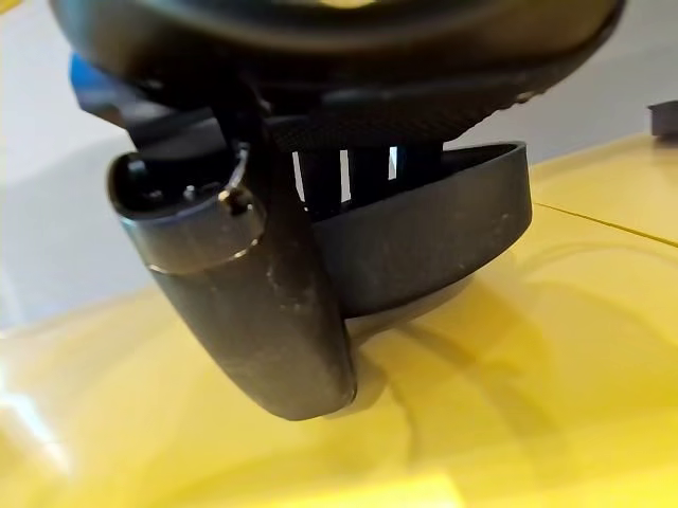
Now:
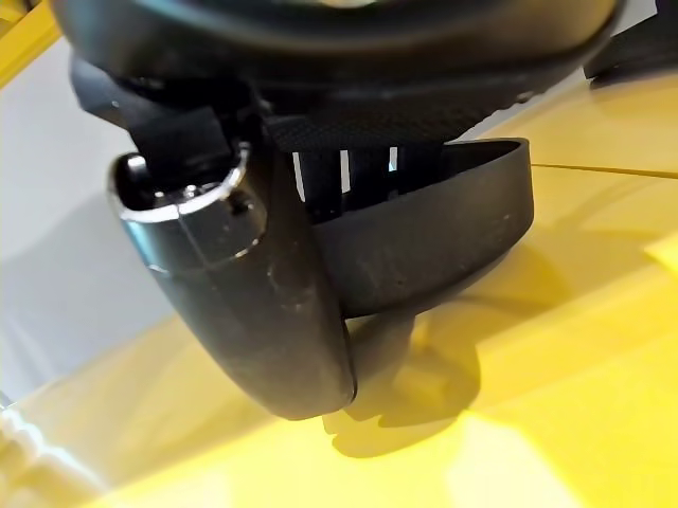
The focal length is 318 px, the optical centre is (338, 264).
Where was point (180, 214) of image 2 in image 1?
moved
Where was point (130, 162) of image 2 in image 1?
on the gripper
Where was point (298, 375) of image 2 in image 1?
moved
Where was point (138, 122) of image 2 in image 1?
on the gripper
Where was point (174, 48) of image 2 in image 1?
on the gripper
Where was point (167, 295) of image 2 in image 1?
on the gripper
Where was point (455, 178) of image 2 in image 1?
on the gripper
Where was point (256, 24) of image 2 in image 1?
on the gripper
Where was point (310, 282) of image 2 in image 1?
on the gripper
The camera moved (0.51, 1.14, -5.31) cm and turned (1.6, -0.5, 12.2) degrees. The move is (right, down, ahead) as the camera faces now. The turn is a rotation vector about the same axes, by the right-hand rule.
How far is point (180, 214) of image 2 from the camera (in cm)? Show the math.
Same point in image 1: it moved, so can't triangulate
Depth by eye ≈ 5.0 cm
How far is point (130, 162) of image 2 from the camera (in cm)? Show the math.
Same point in image 1: it moves with the camera, so can't triangulate
Depth by eye ≈ 5.6 cm
